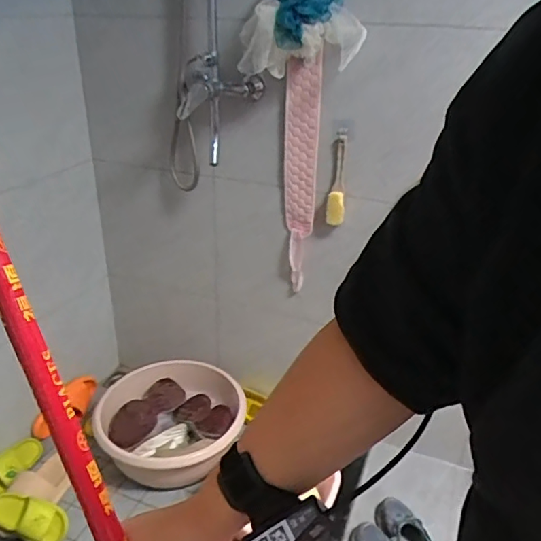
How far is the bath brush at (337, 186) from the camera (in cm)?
119.0
